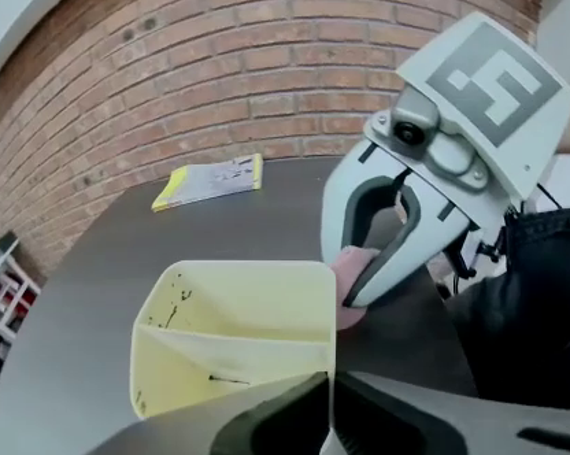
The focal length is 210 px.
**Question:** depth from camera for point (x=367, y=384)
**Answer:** The camera sees point (x=367, y=384) at a depth of 7.2 centimetres.

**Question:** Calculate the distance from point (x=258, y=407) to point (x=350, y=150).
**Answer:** The distance from point (x=258, y=407) to point (x=350, y=150) is 62.6 centimetres.

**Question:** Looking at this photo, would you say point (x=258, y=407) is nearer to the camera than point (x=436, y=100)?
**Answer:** yes

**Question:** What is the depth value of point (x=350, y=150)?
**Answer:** Point (x=350, y=150) is at a depth of 57.7 centimetres.

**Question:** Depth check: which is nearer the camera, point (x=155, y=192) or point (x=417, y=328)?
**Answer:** In the comparison between point (x=155, y=192) and point (x=417, y=328), the closer to the camera is point (x=417, y=328).

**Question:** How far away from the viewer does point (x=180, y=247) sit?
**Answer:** The estimated depth of point (x=180, y=247) from the camera is 35.5 centimetres.

